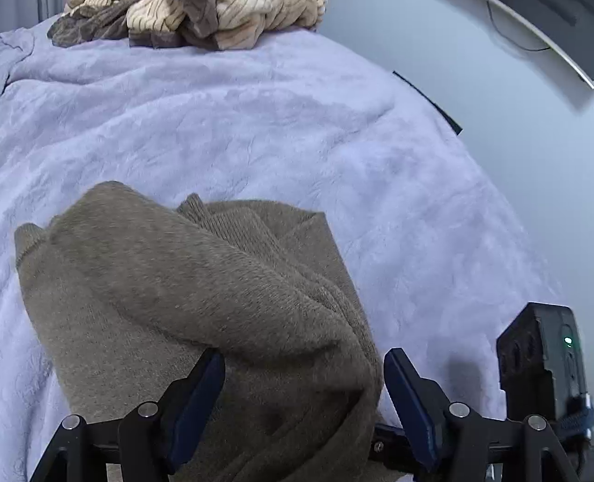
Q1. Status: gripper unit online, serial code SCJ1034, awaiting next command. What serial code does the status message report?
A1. The serial code reported is SCJ1034.

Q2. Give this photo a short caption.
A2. Robot gripper over clothing on a bed

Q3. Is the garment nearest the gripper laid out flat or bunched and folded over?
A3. It is loosely folded over on itself, with bunched creases.

Q4. How far from the camera would you say the soft lavender plush blanket seen at (217,127) is? Give it in cm. Number only.
A4. 28.1

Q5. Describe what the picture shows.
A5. Two dark gripper fingers reach toward a brownish knit garment lying on a pale purple plush cover, with a beige patterned cloth heaped at the top and a black device with a green light at the right.

Q6. Which is nearer to the camera, would you say: point (321,134) or point (437,306)?
A6. point (437,306)

